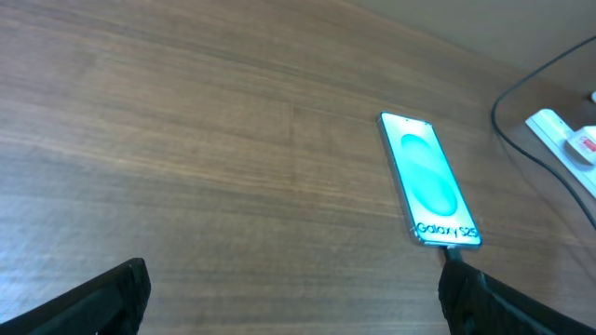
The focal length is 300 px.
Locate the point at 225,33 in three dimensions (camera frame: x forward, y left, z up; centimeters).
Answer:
(31.4, 7.6, 14.2)

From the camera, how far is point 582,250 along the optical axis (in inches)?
12.65

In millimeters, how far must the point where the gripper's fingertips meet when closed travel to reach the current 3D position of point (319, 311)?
105

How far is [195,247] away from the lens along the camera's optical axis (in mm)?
178

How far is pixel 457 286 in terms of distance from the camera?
0.086 metres

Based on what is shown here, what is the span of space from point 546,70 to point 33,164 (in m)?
0.817

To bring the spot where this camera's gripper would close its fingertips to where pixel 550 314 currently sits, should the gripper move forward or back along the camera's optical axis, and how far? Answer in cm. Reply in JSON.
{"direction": "back", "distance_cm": 3.5}

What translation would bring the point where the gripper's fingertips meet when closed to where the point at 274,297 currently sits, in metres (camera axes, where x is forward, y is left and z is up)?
(0.083, 0.013, -0.043)

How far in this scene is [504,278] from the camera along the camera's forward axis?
25.6cm

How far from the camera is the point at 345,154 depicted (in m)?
0.272

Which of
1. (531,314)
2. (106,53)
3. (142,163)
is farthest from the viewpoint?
(106,53)

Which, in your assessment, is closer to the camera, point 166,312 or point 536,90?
point 166,312

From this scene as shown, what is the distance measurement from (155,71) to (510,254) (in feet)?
1.160

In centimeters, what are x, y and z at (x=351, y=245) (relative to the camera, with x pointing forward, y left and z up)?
(21.9, -3.9, -5.6)

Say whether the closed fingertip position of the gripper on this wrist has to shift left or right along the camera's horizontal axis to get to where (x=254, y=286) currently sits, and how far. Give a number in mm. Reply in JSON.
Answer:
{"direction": "left", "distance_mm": 25}

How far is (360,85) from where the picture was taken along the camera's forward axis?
35.0cm

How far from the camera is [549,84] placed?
62.8 cm

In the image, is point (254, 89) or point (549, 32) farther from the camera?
point (549, 32)

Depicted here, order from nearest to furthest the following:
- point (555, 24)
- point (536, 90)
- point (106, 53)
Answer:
point (106, 53)
point (555, 24)
point (536, 90)

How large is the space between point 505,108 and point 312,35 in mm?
327

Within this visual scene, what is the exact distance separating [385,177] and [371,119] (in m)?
0.074

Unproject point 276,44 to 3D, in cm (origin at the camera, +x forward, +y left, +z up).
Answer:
(33.6, 2.5, 13.9)

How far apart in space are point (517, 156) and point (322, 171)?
0.302 meters

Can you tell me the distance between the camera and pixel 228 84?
0.271 m

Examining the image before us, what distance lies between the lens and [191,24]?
0.301 metres

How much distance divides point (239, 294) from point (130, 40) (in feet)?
0.757

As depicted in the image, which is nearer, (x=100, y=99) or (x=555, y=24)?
(x=100, y=99)
